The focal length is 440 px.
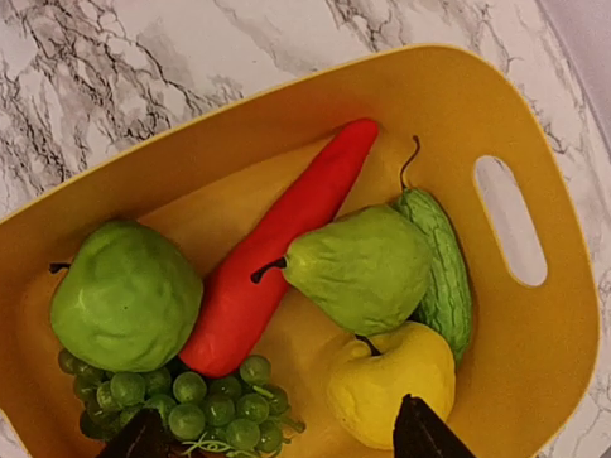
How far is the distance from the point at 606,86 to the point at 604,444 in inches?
14.47

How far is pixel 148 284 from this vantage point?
18.2cm

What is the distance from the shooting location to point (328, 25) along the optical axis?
28.8 cm

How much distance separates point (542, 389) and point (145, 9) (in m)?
0.35

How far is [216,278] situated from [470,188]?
155 millimetres

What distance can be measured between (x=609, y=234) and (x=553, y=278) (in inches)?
8.24

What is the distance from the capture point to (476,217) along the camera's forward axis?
254mm

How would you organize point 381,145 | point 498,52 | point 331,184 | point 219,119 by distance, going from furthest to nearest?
point 498,52 > point 381,145 > point 331,184 > point 219,119

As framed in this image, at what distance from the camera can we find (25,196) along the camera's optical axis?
23.3 cm

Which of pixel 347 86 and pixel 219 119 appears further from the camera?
pixel 347 86

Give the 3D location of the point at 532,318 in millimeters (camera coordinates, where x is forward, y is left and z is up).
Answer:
(236, -137, -55)

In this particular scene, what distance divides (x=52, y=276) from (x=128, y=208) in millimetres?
74

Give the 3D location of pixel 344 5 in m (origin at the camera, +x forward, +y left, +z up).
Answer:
(0.292, -0.031, 0.164)

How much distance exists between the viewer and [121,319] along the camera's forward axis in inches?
6.88

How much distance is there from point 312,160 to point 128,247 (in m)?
0.12

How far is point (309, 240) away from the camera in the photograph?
0.678 ft

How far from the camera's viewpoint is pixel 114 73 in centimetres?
25.0

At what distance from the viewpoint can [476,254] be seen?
0.870ft

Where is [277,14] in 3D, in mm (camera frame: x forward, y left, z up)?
(279, 18, 150)

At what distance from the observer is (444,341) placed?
0.23 metres

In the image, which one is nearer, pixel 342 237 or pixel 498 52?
pixel 342 237

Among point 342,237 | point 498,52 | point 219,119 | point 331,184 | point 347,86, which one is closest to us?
point 219,119
